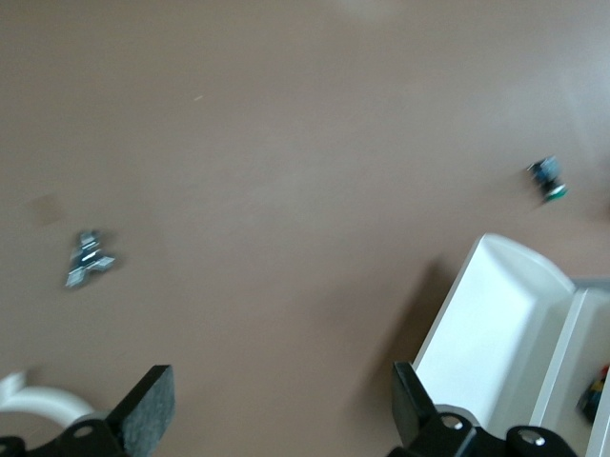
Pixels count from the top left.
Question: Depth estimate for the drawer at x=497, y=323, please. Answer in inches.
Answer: Somewhere near 20 inches.

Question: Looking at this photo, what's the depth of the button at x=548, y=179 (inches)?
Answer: I'd say 27 inches.

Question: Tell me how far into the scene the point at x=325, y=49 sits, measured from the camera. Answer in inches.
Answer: That's 22 inches.

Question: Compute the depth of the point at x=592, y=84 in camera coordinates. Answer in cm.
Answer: Roughly 82 centimeters from the viewpoint.

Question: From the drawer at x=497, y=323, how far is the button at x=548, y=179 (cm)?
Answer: I get 34 centimeters.

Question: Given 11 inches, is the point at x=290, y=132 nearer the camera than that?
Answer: no

